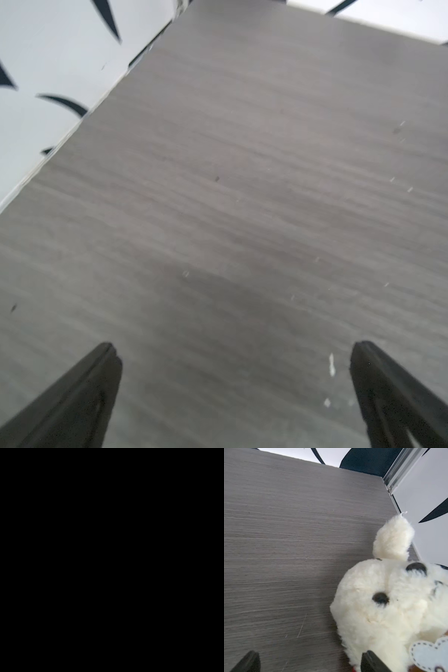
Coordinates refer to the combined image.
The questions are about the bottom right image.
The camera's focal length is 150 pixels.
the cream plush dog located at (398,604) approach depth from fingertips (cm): 4.5
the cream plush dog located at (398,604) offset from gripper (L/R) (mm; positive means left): -74
